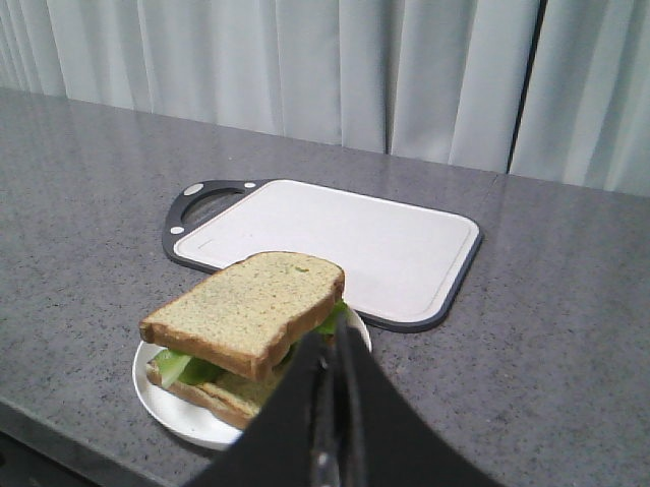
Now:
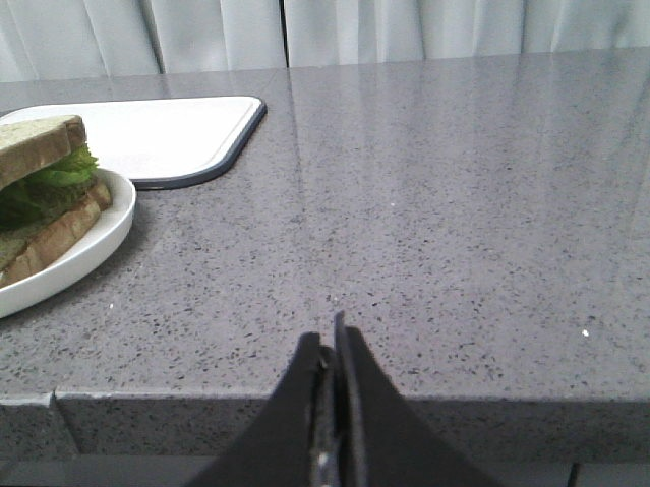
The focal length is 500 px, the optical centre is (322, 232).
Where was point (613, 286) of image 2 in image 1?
out of view
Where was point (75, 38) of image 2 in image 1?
[324, 110]
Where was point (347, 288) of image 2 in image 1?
out of view
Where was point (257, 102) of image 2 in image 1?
[475, 229]
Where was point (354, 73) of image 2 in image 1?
[577, 202]
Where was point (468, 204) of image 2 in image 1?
out of view
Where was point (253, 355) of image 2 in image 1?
out of view
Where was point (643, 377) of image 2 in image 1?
out of view
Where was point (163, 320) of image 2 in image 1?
out of view
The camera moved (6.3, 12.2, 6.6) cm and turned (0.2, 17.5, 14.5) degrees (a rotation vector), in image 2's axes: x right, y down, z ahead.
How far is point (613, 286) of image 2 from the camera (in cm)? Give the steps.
Match in image 1: out of view, so can't triangulate
Depth ≈ 24.6 cm
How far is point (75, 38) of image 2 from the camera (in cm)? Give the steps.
Match in image 1: (324, 110)
Lens distortion: small
Without the rotation = (324, 110) rotated by (-0.2, -17.5, -14.5) degrees = (135, 129)
Shift in y = 129 − 38 = 91 px
Pixels from centre = 129 − 232 = -103 px
Depth = (focal length × move down − pixels from centre × move ahead) ÷ shift = (500 × 12.2 − (-103) × 6.6) ÷ 91 = (6100 − (-679.8)) ÷ 91 = 6779.8 ÷ 91 = 74.5 cm
